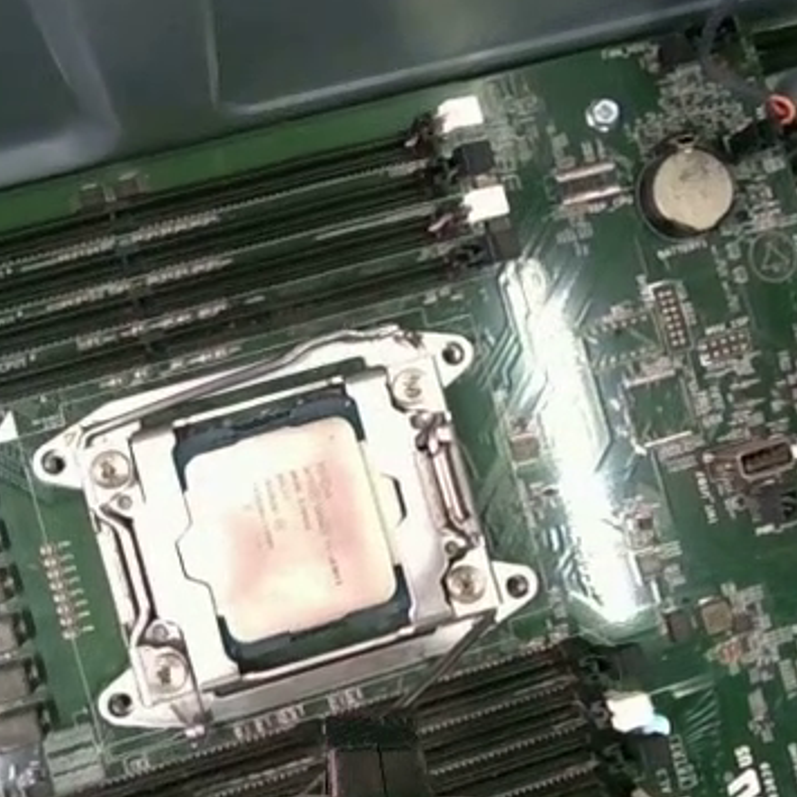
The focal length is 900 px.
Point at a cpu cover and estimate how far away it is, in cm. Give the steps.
Pixel: (129, 553)
Edges: (108, 580), (465, 474)
Size in pixels = sqrt((465 - 108)^2 + (580 - 474)^2) = 372 px
Physical size: about 8.3 cm
Depth = focal length * physical size / size in pixels = 900 * 8.3 / 372 = 20.1 cm
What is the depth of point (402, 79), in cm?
20.6
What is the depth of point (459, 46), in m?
0.199
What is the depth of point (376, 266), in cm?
20.7
